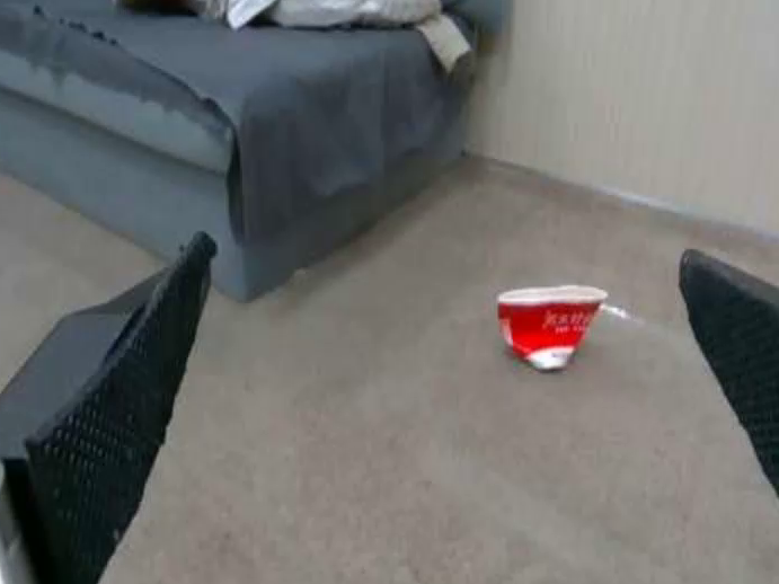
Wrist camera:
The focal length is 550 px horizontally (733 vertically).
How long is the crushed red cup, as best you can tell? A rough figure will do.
Judging from the image, the crushed red cup is about 127 millimetres long.
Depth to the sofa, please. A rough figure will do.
The camera is separated from the sofa by 765 millimetres.
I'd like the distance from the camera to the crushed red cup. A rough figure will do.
The photo places the crushed red cup at a depth of 777 millimetres.
